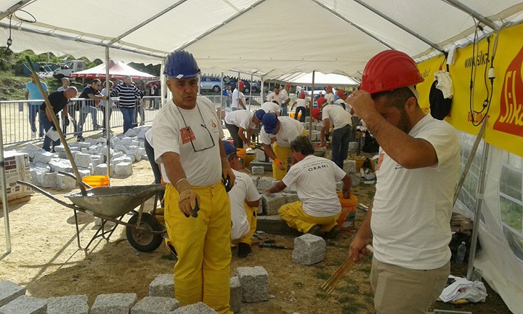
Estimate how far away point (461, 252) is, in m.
4.898
